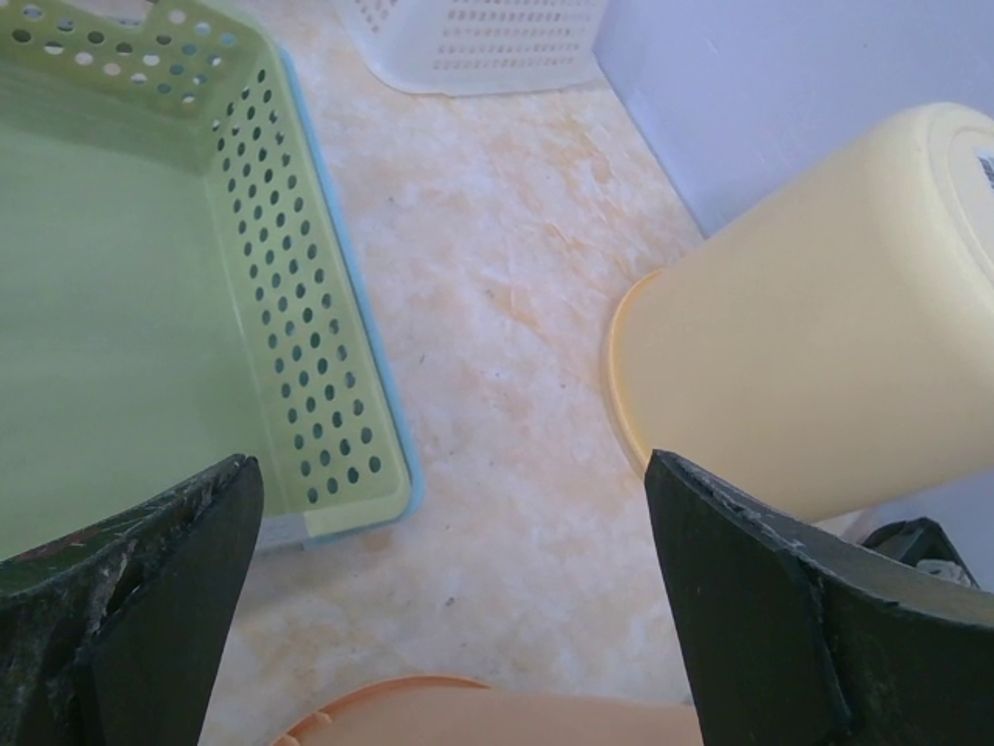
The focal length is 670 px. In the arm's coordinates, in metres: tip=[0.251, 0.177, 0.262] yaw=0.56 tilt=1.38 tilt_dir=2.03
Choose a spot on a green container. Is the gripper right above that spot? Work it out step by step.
Green container: pixel (93, 327)
Going straight down, the gripper lands at: (245, 617)
Offset right in the image ≈ -0.103 m
Offset up in the image ≈ 0.144 m
Image right, in the arm's axes = (cos(yaw), sin(yaw)) = (cos(0.56), sin(0.56)) = (0.847, 0.531)
Image up, in the arm's axes = (-sin(yaw), cos(yaw)) = (-0.531, 0.847)
Move = offset right × image right + offset up × image up = -0.103 × (0.847, 0.531) + 0.144 × (-0.531, 0.847) = (-0.164, 0.067) m
Goal = tip + move = (0.251, 0.177) + (-0.164, 0.067) = (0.087, 0.244) m
Distance to move = √((-0.164)² + 0.067²) = 0.177 m
Lined up (within 0.02 m)? 0.177 ≥ 0.02, so no
